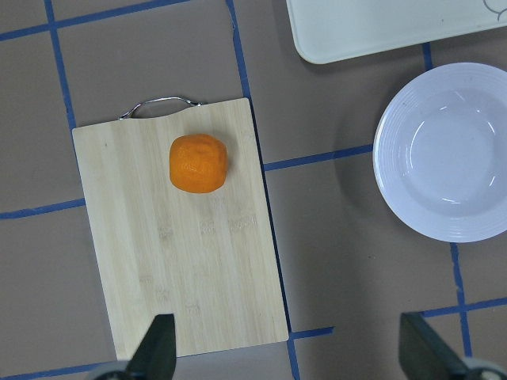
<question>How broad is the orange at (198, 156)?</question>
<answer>6.6 cm</answer>
